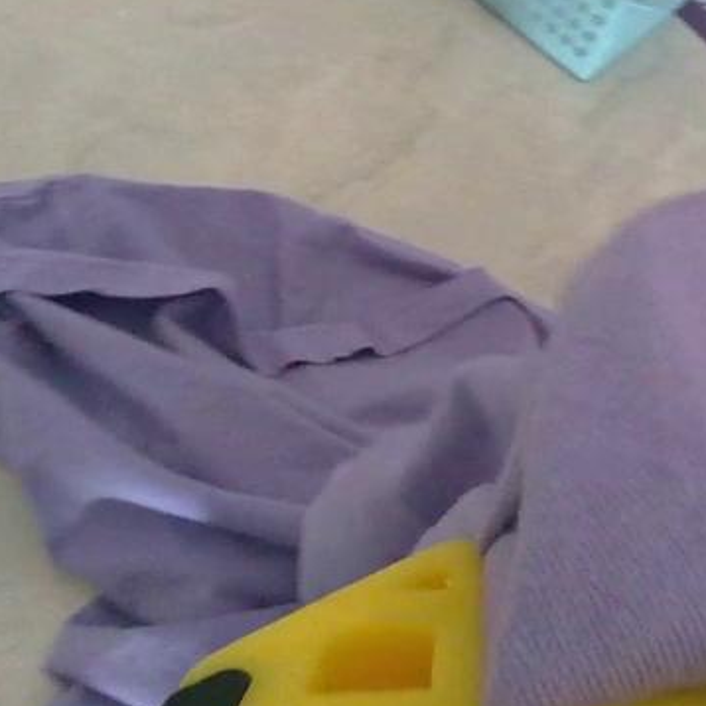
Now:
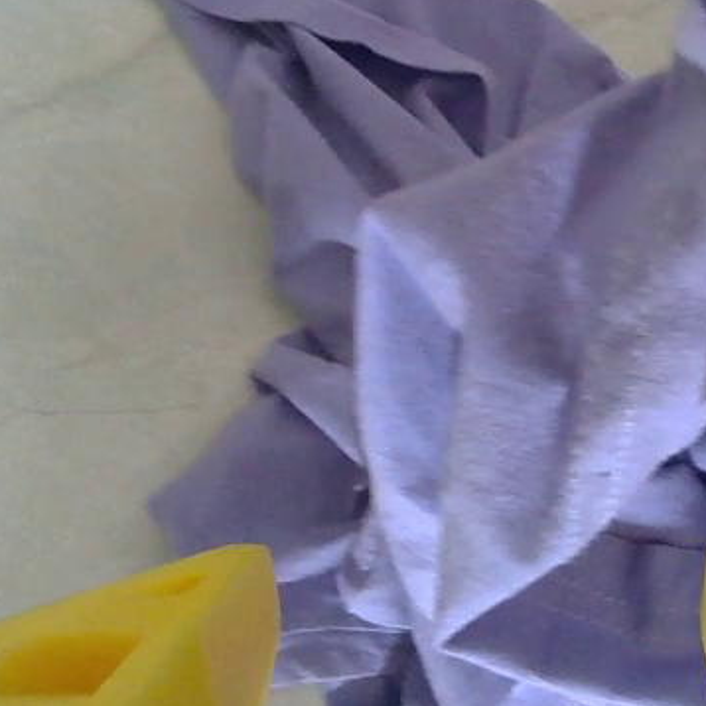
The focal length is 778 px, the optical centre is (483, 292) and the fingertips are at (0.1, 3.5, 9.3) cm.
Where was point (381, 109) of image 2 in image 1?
[125, 350]
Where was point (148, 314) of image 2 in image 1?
out of view
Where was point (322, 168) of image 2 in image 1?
[71, 431]
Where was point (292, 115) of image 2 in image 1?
[28, 387]
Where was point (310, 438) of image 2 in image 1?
out of view
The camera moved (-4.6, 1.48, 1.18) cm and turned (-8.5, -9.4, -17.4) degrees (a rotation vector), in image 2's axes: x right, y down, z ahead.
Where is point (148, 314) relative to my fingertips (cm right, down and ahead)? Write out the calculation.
Match in image 1: out of view, so can't triangulate
Depth by eye ~ 30.9 cm
Right of the camera = (x - centre x) * depth / focal length = (148 - 483) * 30.9 / 778 = -13.3 cm
Down from the camera = (y - centre y) * depth / focal length = (314 - 292) * 30.9 / 778 = 0.9 cm
From the fingertips = (right, down, depth) - fingertips = (-13.3, 0.9, 30.9) - (0.1, 3.5, 9.3) = (-13.4, -2.6, 21.6) cm
Between the fingers? no
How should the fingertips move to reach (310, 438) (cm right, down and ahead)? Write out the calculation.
Match in image 1: out of view, so can't triangulate
Depth by eye ~ 28.5 cm
Right of the camera = (x - centre x) * depth / focal length = (310 - 483) * 28.5 / 778 = -6.3 cm
Down from the camera = (y - centre y) * depth / focal length = (438 - 292) * 28.5 / 778 = 5.3 cm
From the fingertips = (right, down, depth) - fingertips = (-6.3, 5.3, 28.5) - (0.1, 3.5, 9.3) = (-6.4, 1.8, 19.2) cm
Between the fingers? no
